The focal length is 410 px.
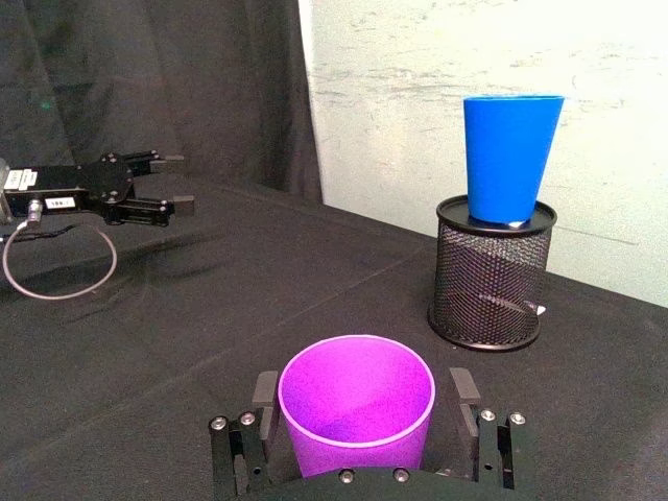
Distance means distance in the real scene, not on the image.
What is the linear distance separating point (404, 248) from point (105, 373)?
33.2cm

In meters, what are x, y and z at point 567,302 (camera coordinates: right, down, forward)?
(0.211, 0.046, 0.368)

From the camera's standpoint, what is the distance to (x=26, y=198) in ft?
1.14

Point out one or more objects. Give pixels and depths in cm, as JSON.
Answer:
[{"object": "purple cup", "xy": [357, 402], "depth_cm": 20.7}]

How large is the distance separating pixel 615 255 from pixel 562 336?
0.39 metres

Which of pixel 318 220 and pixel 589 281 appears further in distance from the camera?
pixel 589 281

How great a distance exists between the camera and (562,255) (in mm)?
677

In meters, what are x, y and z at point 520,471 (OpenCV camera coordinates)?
(0.055, 0.064, 0.119)

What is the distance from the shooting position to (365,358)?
7.73 inches

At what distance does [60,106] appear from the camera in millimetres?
719

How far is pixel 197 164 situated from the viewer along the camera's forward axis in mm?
894

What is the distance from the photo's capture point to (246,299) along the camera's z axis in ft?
1.32

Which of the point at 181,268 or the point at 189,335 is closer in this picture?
the point at 189,335

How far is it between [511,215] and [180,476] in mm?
262

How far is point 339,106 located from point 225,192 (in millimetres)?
387

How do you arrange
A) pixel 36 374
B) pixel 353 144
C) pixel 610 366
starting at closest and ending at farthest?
pixel 610 366, pixel 36 374, pixel 353 144

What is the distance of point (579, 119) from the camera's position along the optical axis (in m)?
0.59

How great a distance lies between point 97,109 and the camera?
2.476ft
